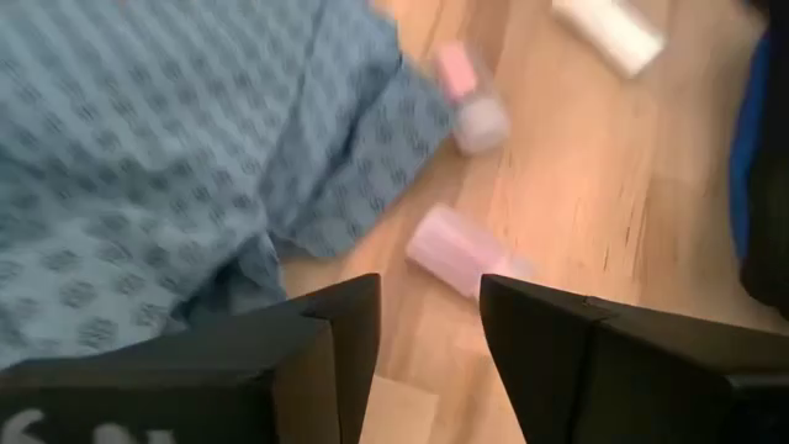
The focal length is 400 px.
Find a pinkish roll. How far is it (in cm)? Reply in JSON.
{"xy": [453, 248], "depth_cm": 19.9}
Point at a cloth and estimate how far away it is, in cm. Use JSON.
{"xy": [223, 125], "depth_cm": 21.4}
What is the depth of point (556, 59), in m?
0.277
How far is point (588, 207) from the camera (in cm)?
24.1
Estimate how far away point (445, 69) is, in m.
0.233
